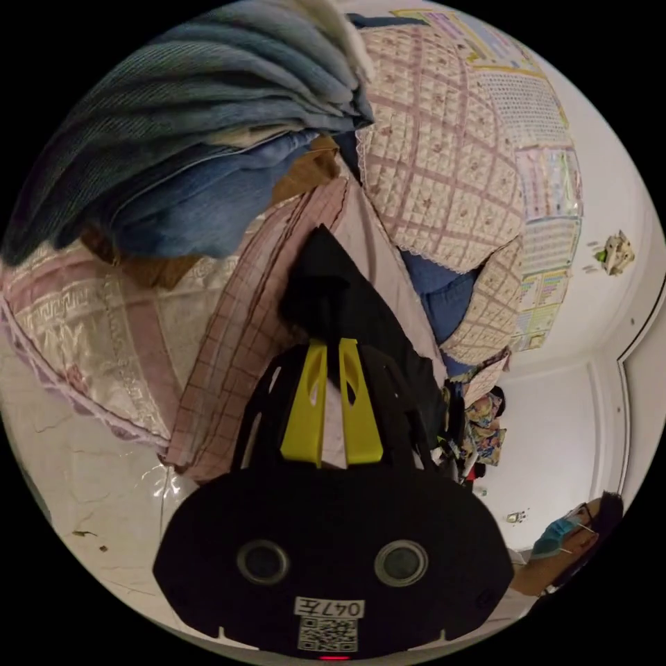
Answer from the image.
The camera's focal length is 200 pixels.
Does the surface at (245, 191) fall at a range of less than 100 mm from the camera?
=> No
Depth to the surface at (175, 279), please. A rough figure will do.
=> 159 mm
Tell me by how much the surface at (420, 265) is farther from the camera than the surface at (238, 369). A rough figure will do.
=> 716 mm
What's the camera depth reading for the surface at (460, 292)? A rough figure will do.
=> 1140 mm
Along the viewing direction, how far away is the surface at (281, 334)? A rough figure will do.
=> 267 mm
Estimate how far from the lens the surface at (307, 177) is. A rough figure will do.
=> 350 mm
